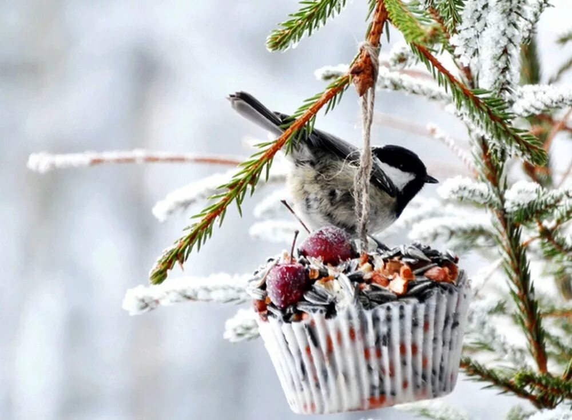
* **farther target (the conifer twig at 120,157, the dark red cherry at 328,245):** The conifer twig.
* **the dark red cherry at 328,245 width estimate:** 0.017 m.
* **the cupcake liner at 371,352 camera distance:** 0.342 m.
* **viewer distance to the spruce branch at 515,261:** 0.370 m.
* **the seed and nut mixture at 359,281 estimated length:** 0.064 m.
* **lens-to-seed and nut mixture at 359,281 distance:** 0.332 m.
